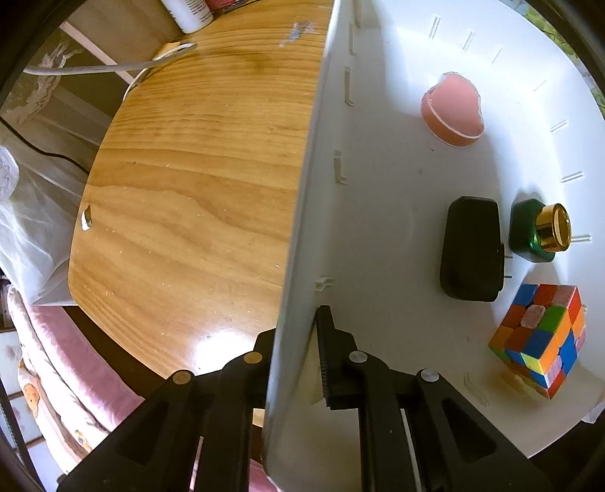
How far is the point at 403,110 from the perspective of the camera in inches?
5.05

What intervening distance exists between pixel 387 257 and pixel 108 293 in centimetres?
23.1

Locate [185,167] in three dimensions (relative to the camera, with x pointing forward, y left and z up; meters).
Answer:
(0.150, 0.088, 0.064)

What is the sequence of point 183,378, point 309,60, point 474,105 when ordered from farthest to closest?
1. point 309,60
2. point 474,105
3. point 183,378

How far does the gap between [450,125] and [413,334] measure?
0.13 metres

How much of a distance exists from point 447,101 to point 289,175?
122 millimetres

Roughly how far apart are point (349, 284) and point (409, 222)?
0.05 m

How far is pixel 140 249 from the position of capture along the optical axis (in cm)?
15.2

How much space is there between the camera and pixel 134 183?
0.16 meters

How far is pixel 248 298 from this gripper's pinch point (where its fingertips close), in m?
0.04

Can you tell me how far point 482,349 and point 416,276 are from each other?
0.264ft

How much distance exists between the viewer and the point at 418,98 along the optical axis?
12.7 centimetres

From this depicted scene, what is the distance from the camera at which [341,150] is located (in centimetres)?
12.8

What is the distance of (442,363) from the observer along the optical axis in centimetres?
12.0

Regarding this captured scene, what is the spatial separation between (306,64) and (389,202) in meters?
0.13

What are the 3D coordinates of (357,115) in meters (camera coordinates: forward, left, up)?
(0.131, -0.036, 0.090)

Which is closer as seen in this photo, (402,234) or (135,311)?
(402,234)

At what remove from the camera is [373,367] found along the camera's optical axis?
71 mm

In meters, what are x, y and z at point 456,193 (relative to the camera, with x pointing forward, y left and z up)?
(0.123, -0.099, 0.039)

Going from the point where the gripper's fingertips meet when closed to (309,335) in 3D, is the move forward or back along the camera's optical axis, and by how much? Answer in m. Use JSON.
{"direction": "back", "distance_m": 0.026}

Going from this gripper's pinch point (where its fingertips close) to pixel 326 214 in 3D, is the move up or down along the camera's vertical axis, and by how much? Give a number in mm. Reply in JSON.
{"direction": "up", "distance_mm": 55}

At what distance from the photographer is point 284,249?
14.0cm

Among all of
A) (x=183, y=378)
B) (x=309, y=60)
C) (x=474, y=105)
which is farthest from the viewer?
(x=309, y=60)

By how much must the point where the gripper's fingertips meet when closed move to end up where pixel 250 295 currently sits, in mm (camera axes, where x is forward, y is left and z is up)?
(11, 33, 8)

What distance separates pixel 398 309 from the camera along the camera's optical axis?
0.12 m

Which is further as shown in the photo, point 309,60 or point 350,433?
point 309,60

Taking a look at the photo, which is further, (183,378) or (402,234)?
(402,234)
